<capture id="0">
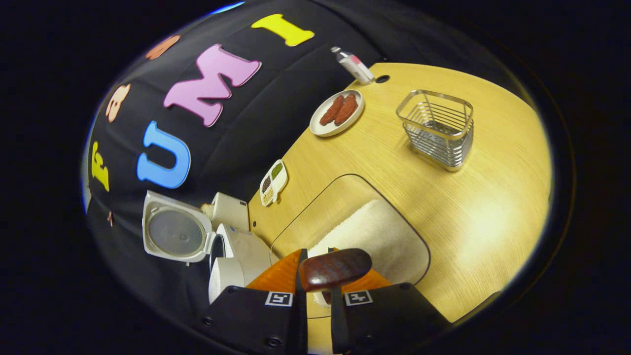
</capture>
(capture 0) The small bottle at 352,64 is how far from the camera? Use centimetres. around 34.6cm
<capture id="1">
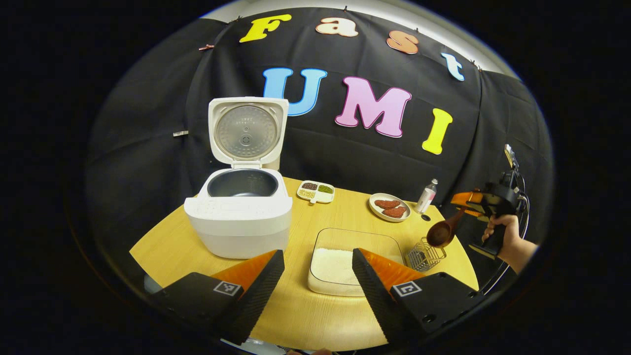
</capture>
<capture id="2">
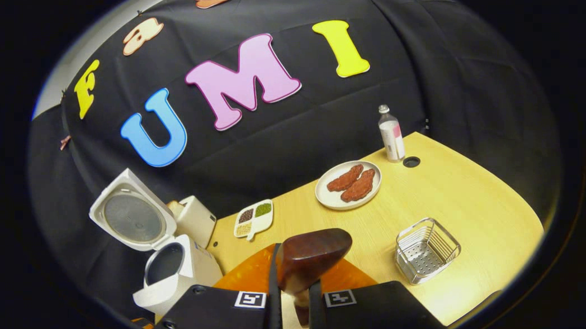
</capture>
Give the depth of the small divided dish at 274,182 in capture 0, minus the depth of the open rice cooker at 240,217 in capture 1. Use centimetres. 29.7cm
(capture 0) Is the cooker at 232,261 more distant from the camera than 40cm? no
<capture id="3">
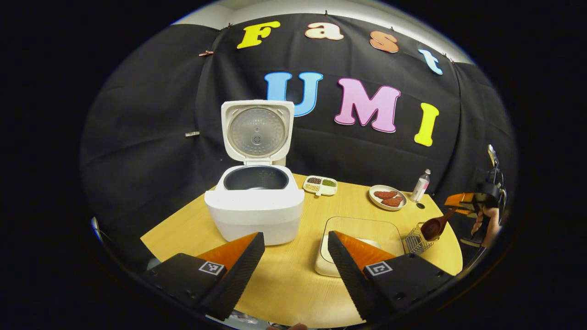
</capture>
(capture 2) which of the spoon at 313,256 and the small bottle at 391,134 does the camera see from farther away the small bottle
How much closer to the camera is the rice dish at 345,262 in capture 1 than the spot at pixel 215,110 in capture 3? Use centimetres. 44.4cm
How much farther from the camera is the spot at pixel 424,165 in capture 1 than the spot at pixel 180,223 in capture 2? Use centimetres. 22.2cm
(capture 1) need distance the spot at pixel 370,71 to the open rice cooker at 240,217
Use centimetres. around 84.6cm
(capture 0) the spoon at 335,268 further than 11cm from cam no
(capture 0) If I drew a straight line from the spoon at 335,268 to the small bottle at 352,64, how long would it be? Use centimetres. around 54.7cm
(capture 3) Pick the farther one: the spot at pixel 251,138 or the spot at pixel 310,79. the spot at pixel 310,79
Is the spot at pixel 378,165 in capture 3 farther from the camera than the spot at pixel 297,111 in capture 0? yes
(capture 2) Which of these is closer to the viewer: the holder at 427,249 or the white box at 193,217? the holder
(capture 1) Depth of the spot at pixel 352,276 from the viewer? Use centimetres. around 31.3cm
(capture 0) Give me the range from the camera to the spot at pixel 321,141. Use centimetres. around 46.1cm
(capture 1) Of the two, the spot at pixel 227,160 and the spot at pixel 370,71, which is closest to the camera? the spot at pixel 227,160
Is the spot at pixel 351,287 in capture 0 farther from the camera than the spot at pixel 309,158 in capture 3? no
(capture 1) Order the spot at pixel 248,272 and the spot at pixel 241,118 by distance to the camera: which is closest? the spot at pixel 248,272
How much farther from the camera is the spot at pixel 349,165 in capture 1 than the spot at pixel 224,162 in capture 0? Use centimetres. 15.4cm
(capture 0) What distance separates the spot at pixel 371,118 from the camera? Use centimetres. around 34.7cm
